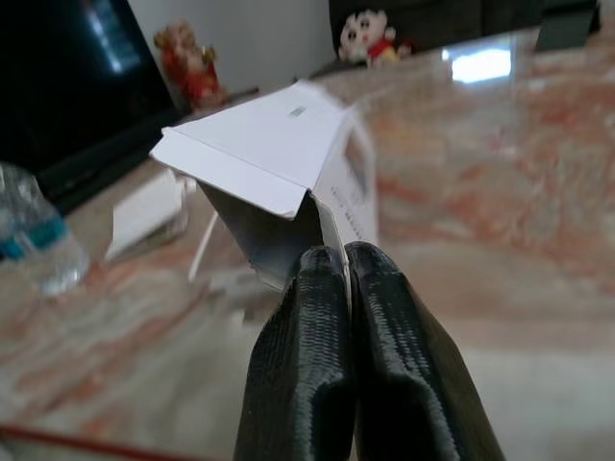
Please compute the straight-line distance between the spot at (63, 248) and the cardboard @ (278, 162). (Unit: cm) Answer: 30.8
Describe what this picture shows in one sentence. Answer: A black gripper holds the edge of an open white box on a shiny marbled surface, with a plastic bottle, a dark screen and two figurines blurred around it.
The spot at (63, 248) — depth? (Unit: cm) Answer: 35.3
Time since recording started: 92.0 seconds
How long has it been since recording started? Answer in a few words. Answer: 92.0 seconds
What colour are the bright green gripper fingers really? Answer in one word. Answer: Black
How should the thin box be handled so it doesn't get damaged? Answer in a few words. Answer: Grip it gently to avoid crushing.
